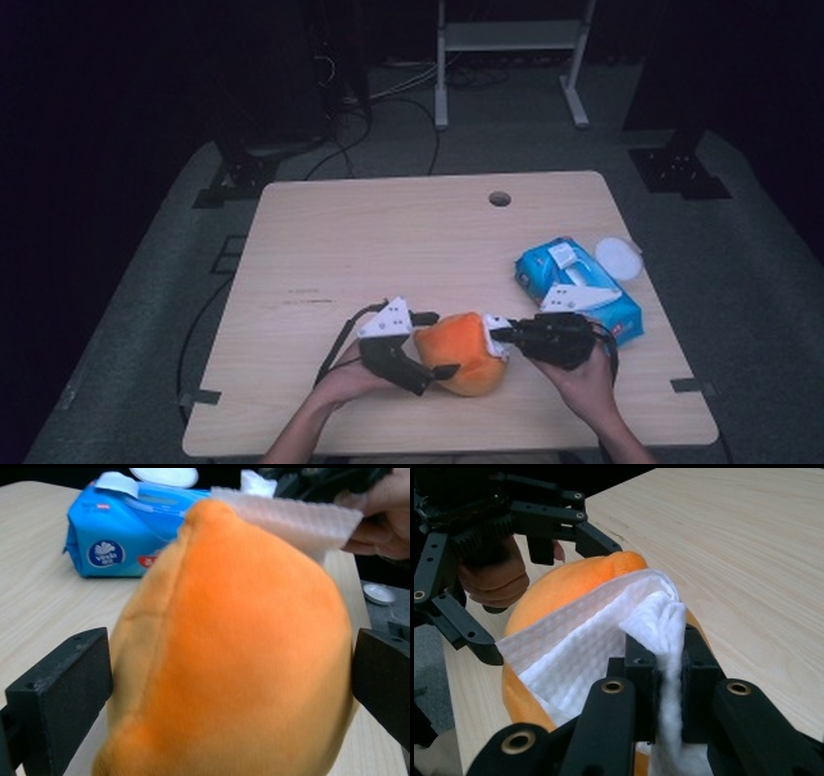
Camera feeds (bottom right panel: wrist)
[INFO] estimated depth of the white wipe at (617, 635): 11cm
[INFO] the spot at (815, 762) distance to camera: 5cm
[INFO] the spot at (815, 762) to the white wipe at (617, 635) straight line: 8cm
